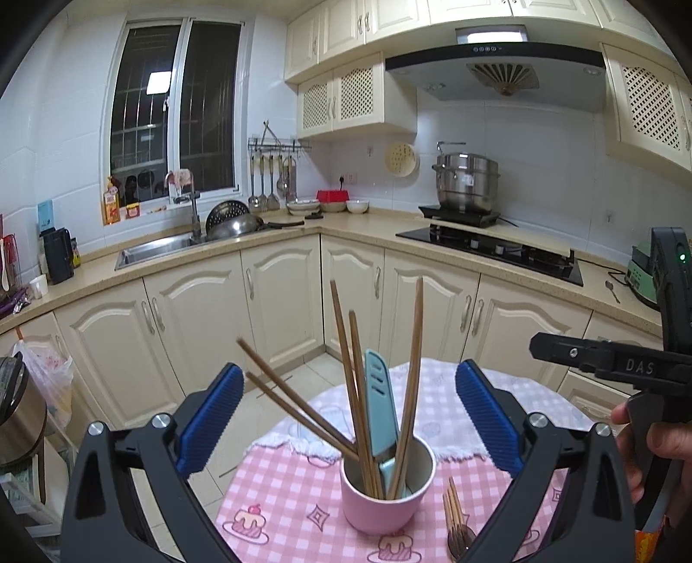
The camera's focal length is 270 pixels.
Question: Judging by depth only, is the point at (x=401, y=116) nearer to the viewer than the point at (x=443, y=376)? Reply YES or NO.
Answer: NO

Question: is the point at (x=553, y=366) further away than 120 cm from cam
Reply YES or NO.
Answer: NO

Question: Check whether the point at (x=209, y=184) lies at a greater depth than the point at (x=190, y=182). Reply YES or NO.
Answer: YES

